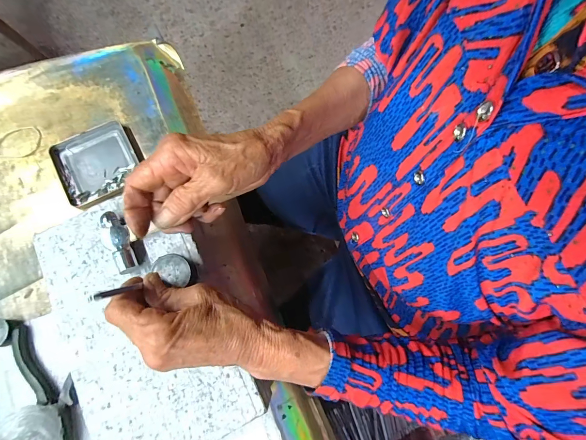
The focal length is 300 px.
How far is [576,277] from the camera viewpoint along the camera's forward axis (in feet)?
0.505

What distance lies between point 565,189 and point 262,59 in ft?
3.845

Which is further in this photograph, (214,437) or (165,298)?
(214,437)

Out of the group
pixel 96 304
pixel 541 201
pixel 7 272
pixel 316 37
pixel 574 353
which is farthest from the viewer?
pixel 316 37

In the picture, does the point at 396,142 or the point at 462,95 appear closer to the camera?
the point at 462,95

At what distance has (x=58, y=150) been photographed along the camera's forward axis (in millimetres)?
409

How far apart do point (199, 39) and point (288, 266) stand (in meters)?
0.934

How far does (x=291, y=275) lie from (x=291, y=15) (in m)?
1.006

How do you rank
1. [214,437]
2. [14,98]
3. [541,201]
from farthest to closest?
[14,98]
[214,437]
[541,201]

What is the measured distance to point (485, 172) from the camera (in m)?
0.178

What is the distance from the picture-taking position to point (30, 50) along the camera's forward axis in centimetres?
108.8

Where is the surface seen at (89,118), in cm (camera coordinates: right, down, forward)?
(-28.9, -14.4, 43.0)

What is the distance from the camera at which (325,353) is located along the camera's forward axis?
0.233 meters

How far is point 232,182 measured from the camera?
0.215 m

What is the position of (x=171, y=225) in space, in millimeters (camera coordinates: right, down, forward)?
(-93, 4, 231)

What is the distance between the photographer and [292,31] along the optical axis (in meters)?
1.165

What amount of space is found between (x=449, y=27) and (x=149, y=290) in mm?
277

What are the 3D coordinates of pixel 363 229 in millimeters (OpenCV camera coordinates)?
(80, 11, 343)

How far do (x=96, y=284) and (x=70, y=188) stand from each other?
7.20 inches

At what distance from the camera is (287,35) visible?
3.808 feet

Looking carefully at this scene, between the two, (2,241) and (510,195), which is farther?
(2,241)

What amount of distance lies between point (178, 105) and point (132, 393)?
14.48 inches

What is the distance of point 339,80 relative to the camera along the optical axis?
0.300 meters
